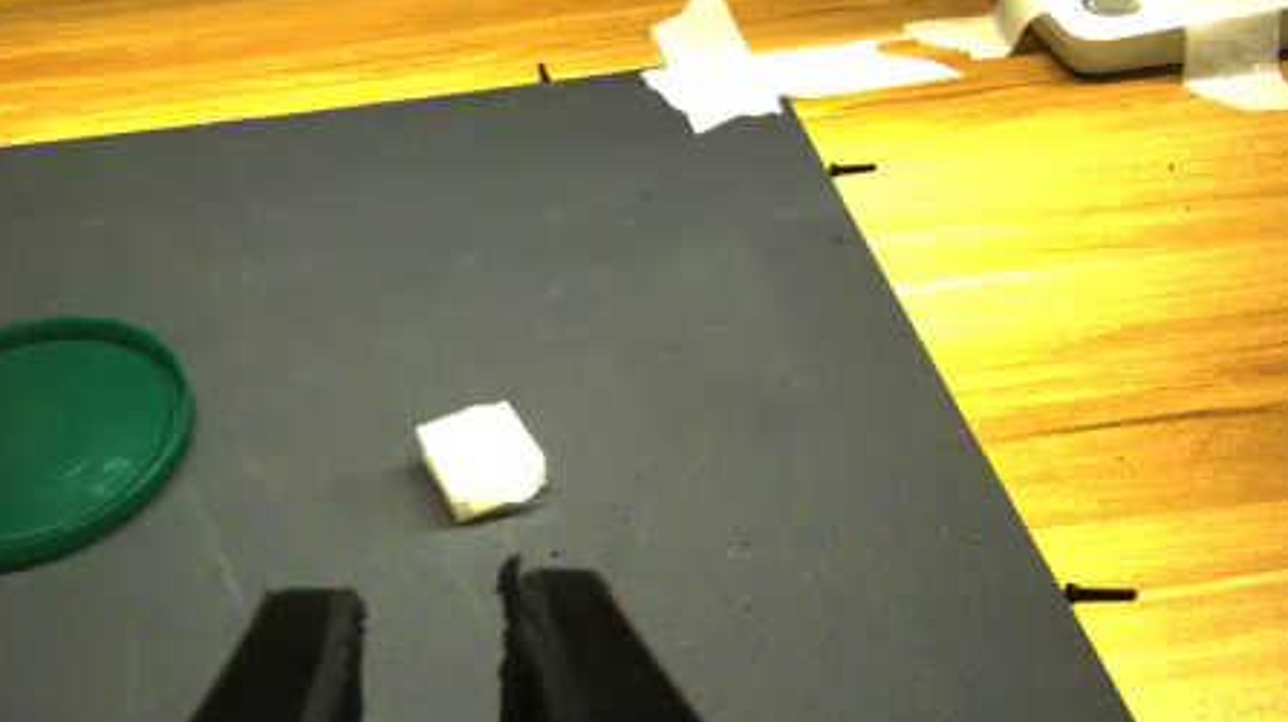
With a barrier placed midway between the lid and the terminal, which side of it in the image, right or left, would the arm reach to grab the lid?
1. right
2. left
2.
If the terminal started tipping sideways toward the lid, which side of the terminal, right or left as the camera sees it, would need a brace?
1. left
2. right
1.
